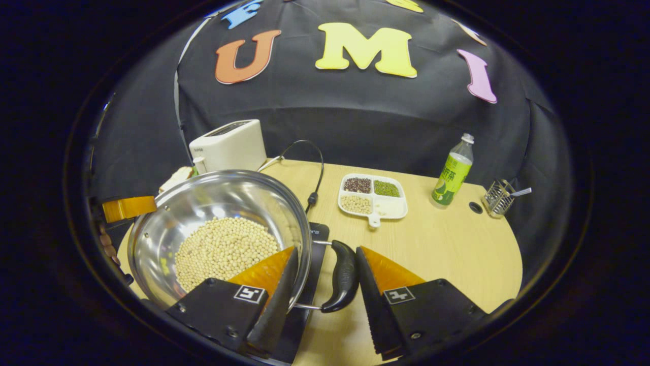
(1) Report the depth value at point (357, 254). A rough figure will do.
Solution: That's 13 centimetres.
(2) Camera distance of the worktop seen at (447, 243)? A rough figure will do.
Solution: The worktop seen at (447, 243) sits about 25 centimetres away.
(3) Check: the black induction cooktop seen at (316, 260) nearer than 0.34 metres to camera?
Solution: Yes.
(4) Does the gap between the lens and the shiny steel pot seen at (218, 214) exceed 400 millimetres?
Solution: No.
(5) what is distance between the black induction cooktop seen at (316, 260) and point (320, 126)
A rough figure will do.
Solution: roughly 52 centimetres
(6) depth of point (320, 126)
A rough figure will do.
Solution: 56 centimetres or so.
